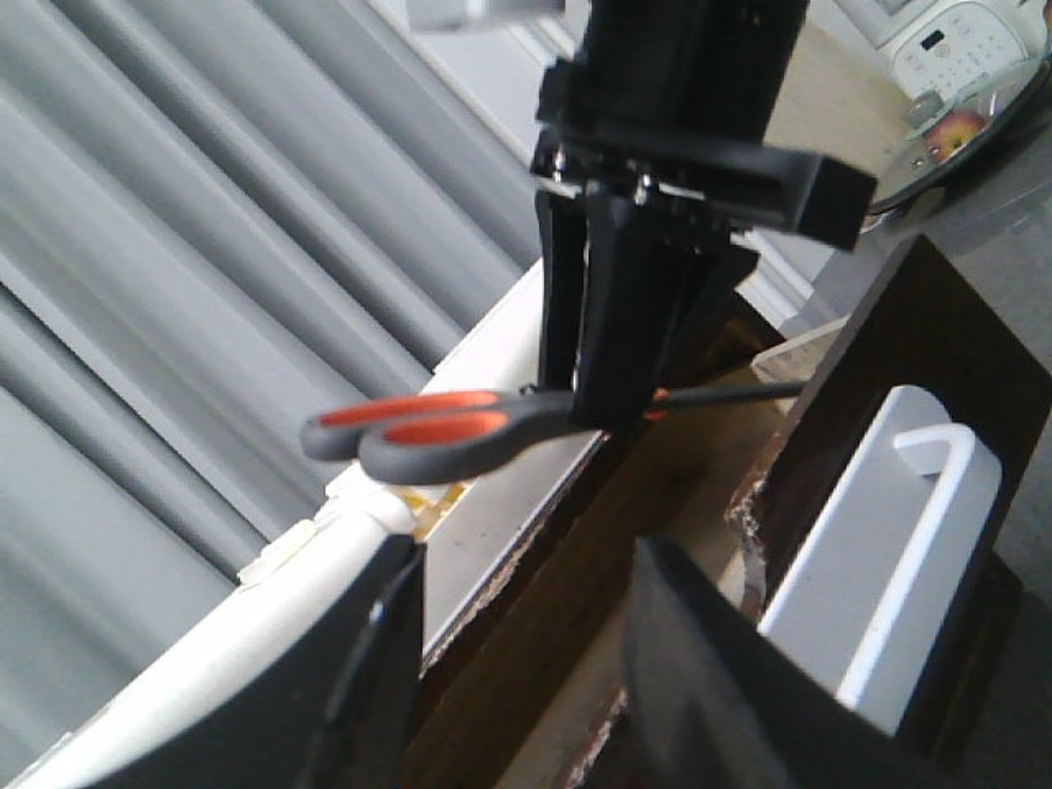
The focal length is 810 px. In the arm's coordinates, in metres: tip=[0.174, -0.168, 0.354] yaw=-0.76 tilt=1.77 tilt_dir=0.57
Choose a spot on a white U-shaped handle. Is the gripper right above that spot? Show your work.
White U-shaped handle: at (890, 541)
Where the gripper would land: (637, 695)
Gap right in the image ≈ 0.055 m
Gap up in the image ≈ 0.112 m
Image right, in the arm's axes = (cos(yaw), sin(yaw)) = (cos(-0.76), sin(-0.76)) = (0.725, -0.689)
Image up, in the arm's axes = (-sin(yaw), cos(yaw)) = (0.689, 0.725)
Move = gap right × image right + gap up × image up = 0.055 × (0.725, -0.689) + 0.112 × (0.689, 0.725) = (0.117, 0.043) m
New position = tip + move = (0.174, -0.168) + (0.117, 0.043) = (0.291, -0.125) m
Distance to move = √(0.117² + 0.043²) = 0.125 m
Lined up (within 0.02 m)? 0.125 ≥ 0.02, so no
